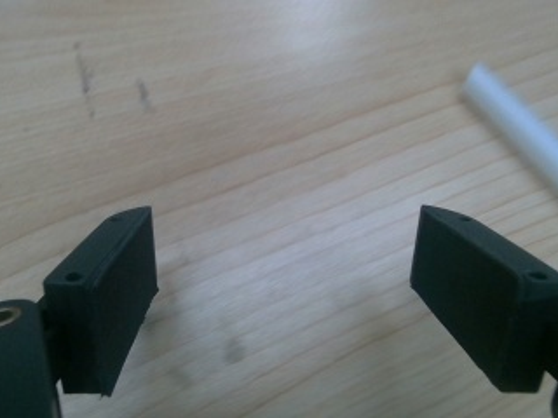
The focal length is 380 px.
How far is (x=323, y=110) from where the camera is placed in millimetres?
151

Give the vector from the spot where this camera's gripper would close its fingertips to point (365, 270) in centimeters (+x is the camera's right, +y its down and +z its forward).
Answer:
(2.8, 1.2, 1.0)

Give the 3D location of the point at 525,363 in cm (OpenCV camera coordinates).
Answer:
(4.5, 2.8, 7.3)

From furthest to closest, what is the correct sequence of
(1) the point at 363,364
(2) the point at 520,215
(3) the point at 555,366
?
(2) the point at 520,215
(1) the point at 363,364
(3) the point at 555,366

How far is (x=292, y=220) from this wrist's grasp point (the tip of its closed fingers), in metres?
0.016

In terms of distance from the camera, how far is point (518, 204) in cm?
14.2

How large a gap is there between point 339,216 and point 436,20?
4.63 inches

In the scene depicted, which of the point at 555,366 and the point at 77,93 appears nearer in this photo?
the point at 555,366

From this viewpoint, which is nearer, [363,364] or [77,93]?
[363,364]

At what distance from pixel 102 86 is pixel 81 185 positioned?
0.045 meters

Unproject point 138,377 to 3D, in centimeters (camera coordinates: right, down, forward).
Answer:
(-3.9, 4.7, 10.2)

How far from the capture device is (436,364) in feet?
0.374

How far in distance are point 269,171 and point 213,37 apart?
2.82 inches

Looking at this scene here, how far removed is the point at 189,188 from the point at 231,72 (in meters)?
0.057

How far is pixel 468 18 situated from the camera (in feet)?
0.610

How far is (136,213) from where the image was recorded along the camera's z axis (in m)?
0.088

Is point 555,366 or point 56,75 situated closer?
point 555,366

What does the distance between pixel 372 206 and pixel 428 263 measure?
4.3cm

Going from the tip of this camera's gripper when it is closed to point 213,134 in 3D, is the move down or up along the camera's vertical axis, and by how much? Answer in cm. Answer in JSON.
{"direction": "up", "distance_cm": 3.5}

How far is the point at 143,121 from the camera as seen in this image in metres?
0.140

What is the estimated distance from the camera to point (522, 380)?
7.4 centimetres

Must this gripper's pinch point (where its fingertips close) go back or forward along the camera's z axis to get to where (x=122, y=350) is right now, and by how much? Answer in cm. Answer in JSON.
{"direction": "back", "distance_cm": 4.0}

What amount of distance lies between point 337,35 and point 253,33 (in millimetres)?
37

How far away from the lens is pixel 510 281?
0.233 ft

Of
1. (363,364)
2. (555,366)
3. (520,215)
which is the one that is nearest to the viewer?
(555,366)

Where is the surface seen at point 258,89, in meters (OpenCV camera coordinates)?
(-0.008, -0.048, 0.153)

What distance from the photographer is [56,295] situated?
0.061m
